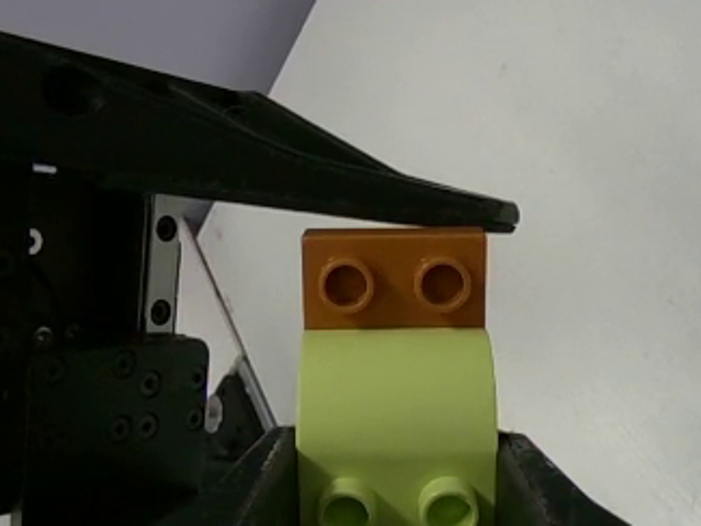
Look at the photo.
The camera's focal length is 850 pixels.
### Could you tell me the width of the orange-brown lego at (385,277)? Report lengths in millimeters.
16

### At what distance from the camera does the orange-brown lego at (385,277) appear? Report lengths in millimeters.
143

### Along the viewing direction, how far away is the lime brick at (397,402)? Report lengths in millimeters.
133

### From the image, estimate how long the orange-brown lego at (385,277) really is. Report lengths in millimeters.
30

